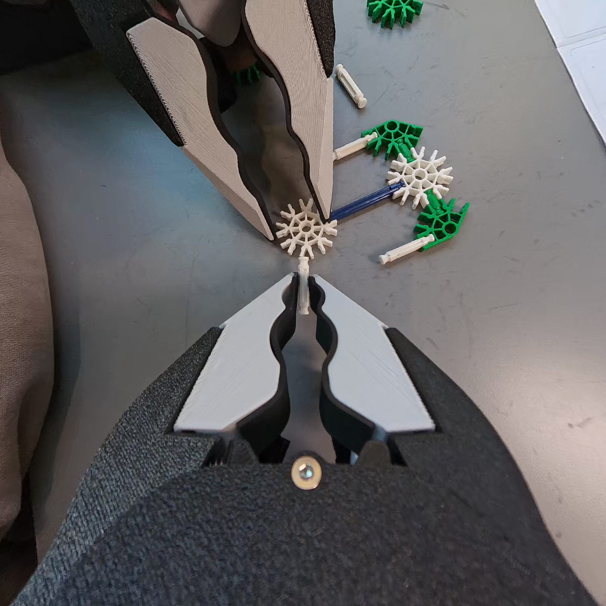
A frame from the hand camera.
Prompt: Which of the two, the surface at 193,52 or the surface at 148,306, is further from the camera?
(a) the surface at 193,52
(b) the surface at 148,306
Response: b

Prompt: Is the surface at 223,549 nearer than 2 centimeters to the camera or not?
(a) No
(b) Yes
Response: a

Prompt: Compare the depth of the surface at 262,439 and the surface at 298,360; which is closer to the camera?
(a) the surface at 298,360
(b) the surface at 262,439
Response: b

